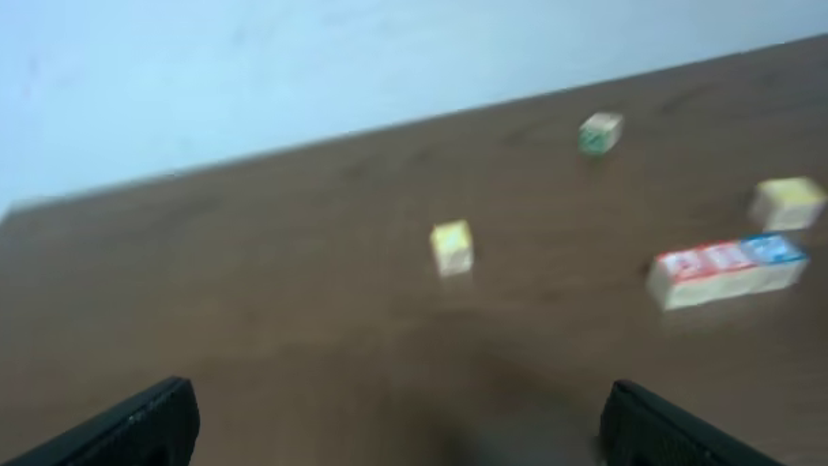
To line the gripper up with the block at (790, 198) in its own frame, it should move 12.3 inches right and 1.8 inches down.
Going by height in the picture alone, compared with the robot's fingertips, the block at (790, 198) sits higher.
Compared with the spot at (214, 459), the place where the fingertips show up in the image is higher.
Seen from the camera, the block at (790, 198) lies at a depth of 13.7 inches.
